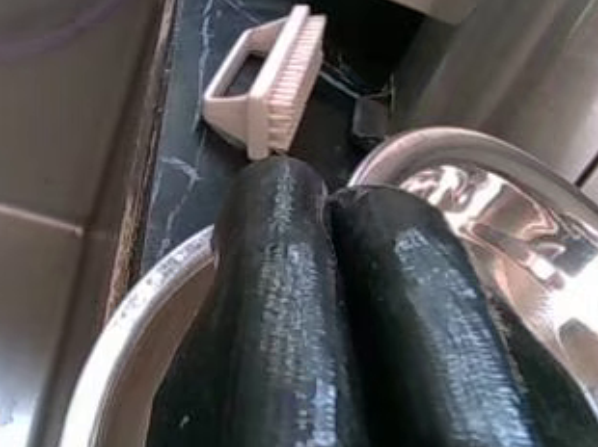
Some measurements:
Operator: Which of the two, the small white scrubbing brush at pixel (263, 83) or point (103, 415), is further from the camera? Format: JSON
Robot: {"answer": "small white scrubbing brush at pixel (263, 83)"}
Operator: Roughly how far is point (145, 153) from the small white scrubbing brush at pixel (263, 83) in the actual scene, in centimetres? Format: JSON
Robot: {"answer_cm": 4.7}
Operator: If you measured straight from point (105, 403) to point (103, 415) with a ruler, what would you get, in centimetres? Format: JSON
Robot: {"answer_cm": 0.2}
